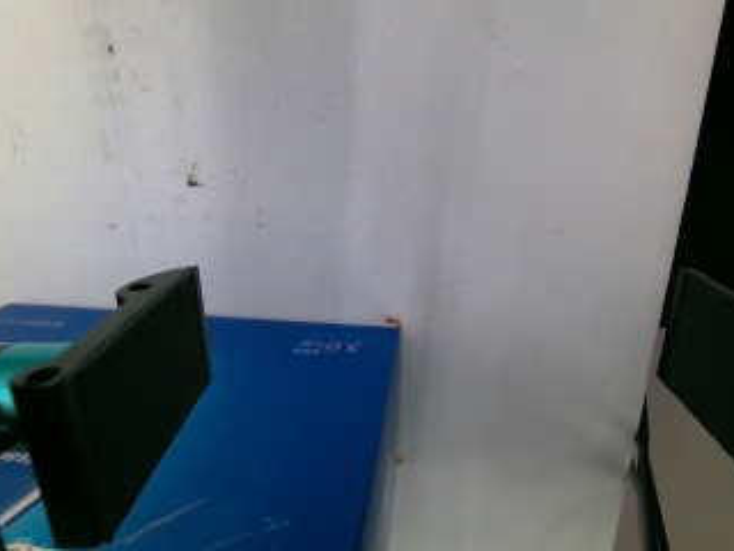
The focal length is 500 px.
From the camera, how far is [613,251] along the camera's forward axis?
24.6 cm

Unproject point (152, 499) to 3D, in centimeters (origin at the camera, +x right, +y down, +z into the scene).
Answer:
(-6.9, 7.2, 16.3)

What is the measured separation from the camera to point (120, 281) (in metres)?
0.291

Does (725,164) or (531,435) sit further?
(725,164)

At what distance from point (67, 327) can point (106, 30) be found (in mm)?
155

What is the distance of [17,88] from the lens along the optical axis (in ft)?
0.874

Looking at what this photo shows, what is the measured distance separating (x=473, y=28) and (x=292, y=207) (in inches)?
4.88

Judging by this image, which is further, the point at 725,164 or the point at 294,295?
the point at 725,164

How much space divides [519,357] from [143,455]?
226mm

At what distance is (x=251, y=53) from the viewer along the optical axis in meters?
0.244

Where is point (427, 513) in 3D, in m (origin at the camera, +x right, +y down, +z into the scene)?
(0.038, 0.149, 0.310)

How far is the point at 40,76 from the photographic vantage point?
0.263 meters

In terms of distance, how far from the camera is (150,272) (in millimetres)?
287

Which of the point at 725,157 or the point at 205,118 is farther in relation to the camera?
the point at 725,157

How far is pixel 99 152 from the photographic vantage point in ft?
0.887

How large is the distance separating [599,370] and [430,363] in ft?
0.304

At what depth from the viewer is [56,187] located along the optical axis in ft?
0.918

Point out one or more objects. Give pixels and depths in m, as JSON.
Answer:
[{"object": "blue box", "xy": [283, 437], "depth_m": 0.189}]
